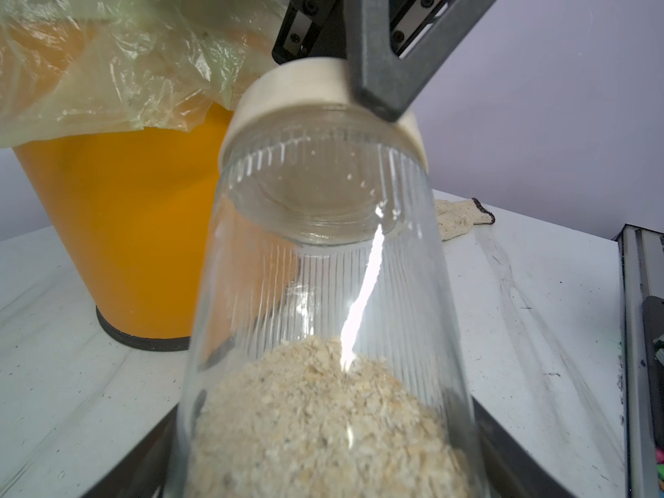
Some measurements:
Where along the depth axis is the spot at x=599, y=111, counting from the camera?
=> 17.3 in
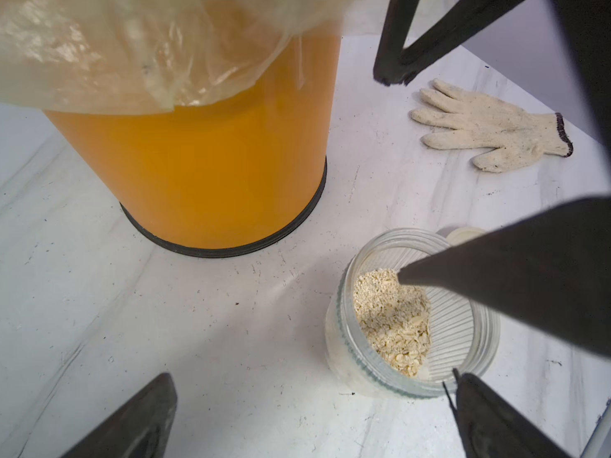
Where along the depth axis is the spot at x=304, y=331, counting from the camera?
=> 9.9 in
